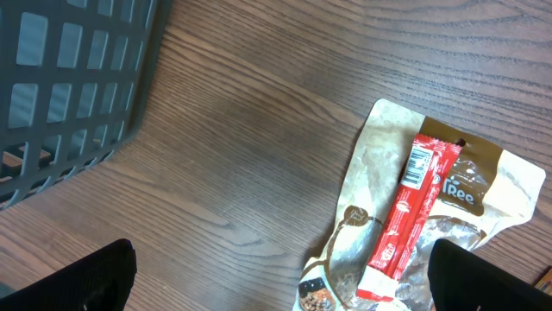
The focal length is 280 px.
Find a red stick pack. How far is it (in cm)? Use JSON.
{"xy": [434, 154], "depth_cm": 21.5}
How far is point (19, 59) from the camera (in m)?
0.140
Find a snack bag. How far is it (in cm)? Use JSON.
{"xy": [486, 201], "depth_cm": 22.8}
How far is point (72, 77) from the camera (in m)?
0.172
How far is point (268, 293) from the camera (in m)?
0.319
